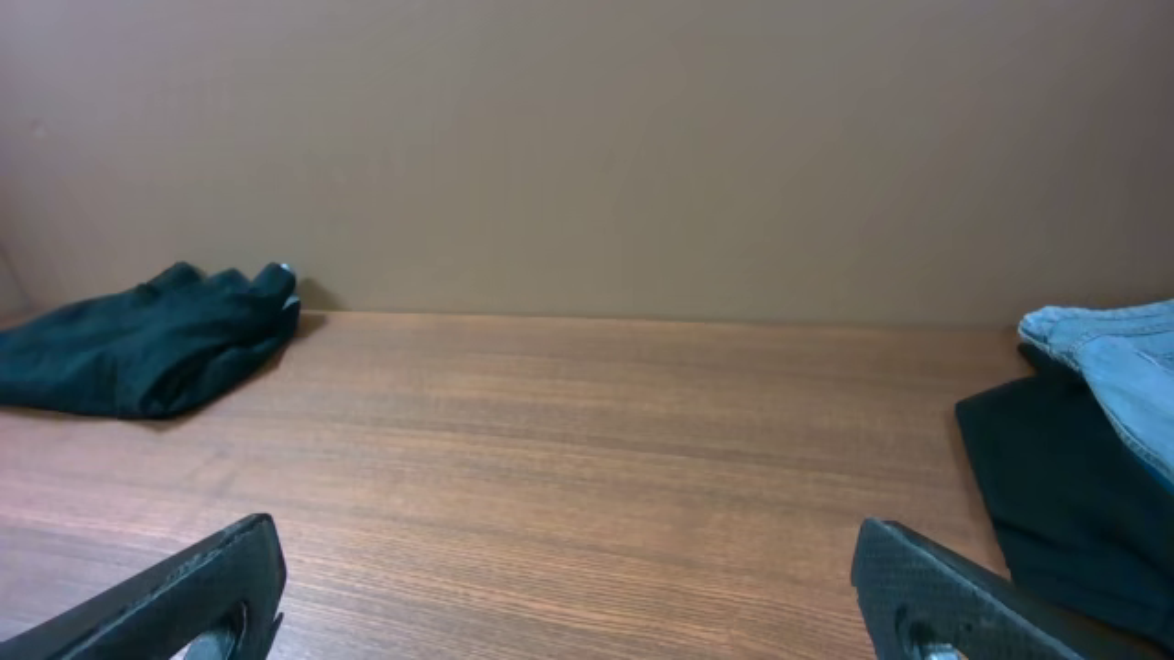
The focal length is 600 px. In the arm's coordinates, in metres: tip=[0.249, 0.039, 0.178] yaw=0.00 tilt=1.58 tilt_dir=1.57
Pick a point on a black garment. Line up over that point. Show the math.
Black garment: at (1077, 503)
Where the gripper would land: below the image
Offset right in the image ≈ 0.266 m
Offset up in the image ≈ 0.190 m
Image right, in the arm's axes = (cos(yaw), sin(yaw)) = (cos(0.00), sin(0.00)) = (1.000, 0.000)
Image up, in the arm's axes = (-sin(yaw), cos(yaw)) = (0.000, 1.000)
Move = offset right × image right + offset up × image up = 0.266 × (1.000, 0.000) + 0.190 × (0.000, 1.000) = (0.266, 0.190) m
New position = tip + move = (0.249, 0.039) + (0.266, 0.190) = (0.515, 0.229) m
Length of the move = √(0.266² + 0.190²) = 0.327 m
Lined up before the move (within 0.02 m)? 0.327 ≥ 0.02, so no
